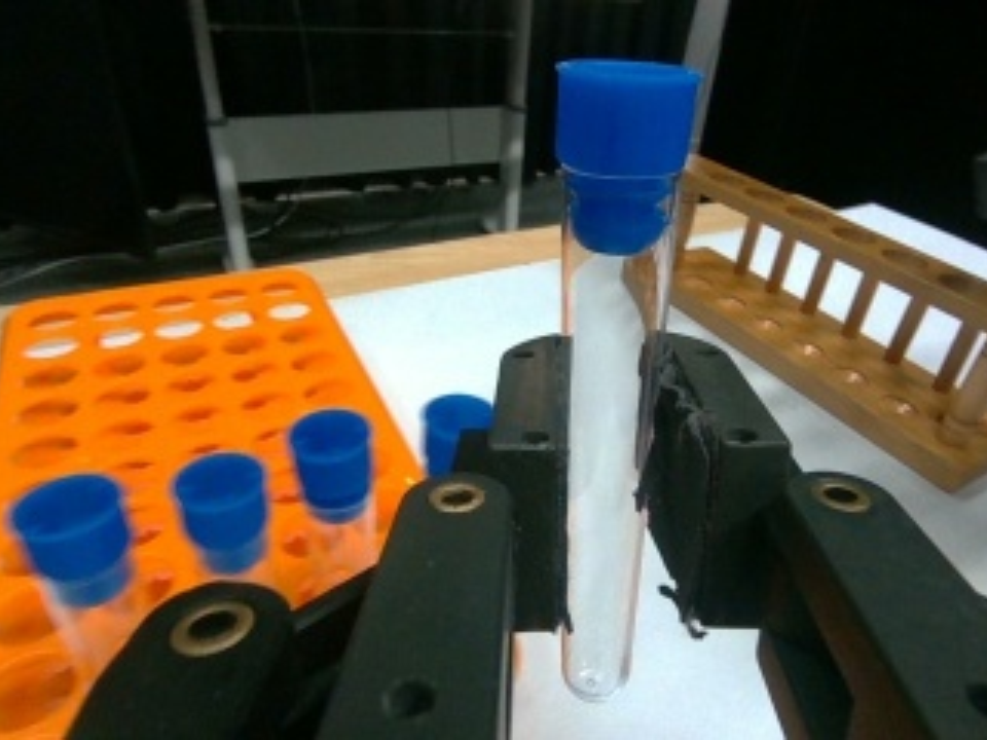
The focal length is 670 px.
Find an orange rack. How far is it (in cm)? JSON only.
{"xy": [152, 377], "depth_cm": 25.0}
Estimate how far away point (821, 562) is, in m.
0.063
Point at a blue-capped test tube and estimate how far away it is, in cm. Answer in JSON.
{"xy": [624, 100], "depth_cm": 6.4}
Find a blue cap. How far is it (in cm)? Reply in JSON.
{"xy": [331, 433], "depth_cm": 13.4}
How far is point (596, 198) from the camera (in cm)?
6.9
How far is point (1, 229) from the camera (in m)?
1.723
